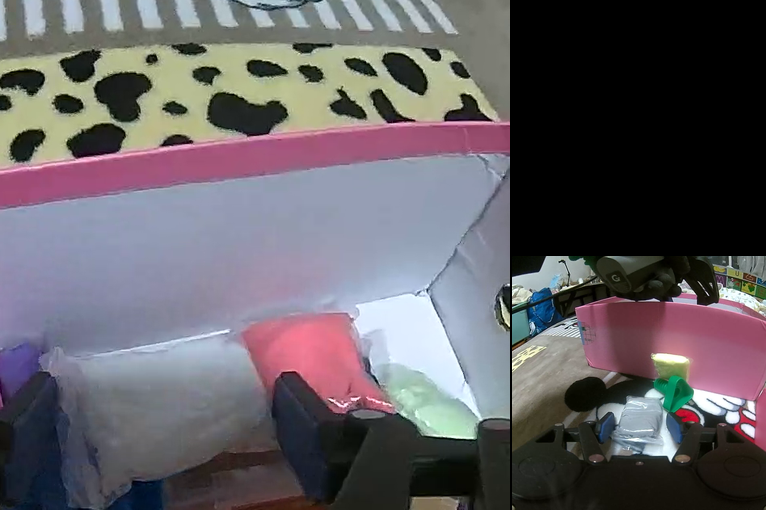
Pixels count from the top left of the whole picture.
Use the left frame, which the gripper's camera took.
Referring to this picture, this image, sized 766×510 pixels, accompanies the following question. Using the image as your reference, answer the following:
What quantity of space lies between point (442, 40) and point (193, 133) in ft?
0.681

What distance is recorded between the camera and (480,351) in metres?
0.231

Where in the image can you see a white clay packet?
(171, 429)

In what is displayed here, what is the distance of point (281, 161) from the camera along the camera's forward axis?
0.526 feet

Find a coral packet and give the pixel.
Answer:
[308, 357]

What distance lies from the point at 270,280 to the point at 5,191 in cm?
10.0

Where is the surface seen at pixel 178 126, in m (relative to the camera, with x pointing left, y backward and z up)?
(0.038, -0.300, 0.065)

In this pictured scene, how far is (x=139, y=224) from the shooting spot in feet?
0.531

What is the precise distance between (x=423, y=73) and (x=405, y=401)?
239 millimetres

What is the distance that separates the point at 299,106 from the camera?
0.323 meters

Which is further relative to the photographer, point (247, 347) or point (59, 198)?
point (247, 347)

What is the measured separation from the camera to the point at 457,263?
23.8 centimetres

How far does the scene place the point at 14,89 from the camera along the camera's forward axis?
0.300 m

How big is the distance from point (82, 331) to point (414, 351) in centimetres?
13.7

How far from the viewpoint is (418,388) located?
0.206 metres

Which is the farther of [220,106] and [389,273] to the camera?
[220,106]

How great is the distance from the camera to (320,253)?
20.4 centimetres

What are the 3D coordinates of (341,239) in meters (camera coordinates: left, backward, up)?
(-0.029, -0.200, 0.005)

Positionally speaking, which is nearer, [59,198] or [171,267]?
[59,198]

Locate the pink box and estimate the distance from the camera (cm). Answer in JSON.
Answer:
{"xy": [90, 179], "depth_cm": 14.4}
